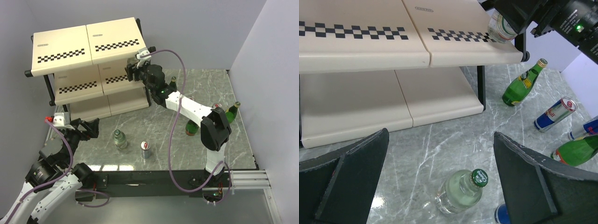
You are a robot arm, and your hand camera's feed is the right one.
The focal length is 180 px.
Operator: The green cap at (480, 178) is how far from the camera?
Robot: About 0.272 metres
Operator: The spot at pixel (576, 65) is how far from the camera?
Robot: About 0.897 metres
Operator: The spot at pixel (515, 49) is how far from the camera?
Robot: About 0.415 metres
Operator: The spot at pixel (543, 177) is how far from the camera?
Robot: About 0.072 metres
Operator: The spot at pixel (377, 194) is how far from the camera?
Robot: About 0.368 metres
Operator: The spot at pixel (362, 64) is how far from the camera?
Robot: About 0.262 metres
